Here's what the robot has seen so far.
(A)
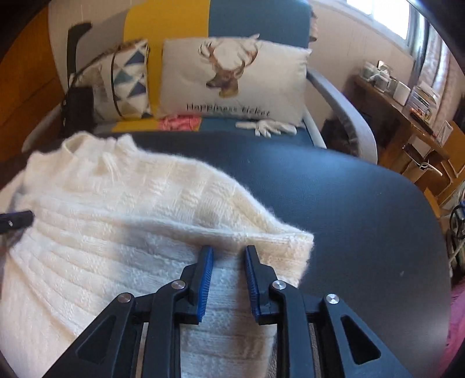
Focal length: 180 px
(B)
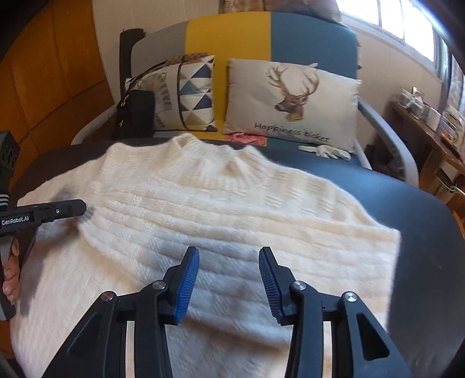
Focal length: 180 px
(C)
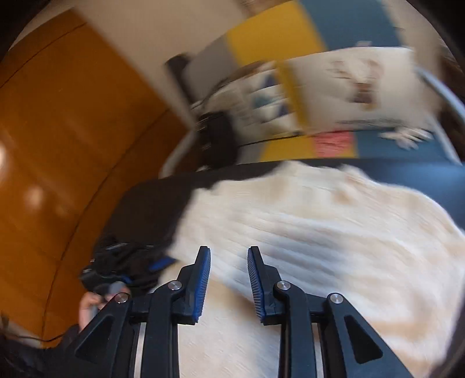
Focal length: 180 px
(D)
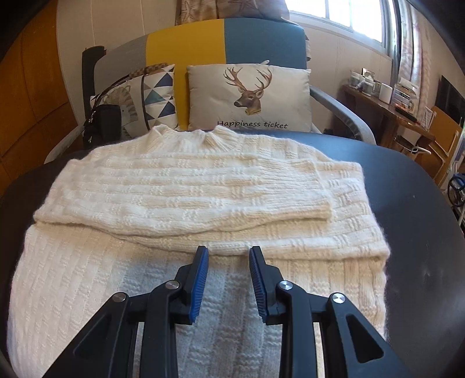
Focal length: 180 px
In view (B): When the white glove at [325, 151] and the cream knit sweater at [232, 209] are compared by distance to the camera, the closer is the cream knit sweater.
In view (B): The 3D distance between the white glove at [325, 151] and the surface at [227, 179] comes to 49.7 centimetres.
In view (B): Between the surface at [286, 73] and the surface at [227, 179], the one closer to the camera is the surface at [227, 179].
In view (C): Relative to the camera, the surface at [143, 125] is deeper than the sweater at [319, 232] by 97.9 centimetres.
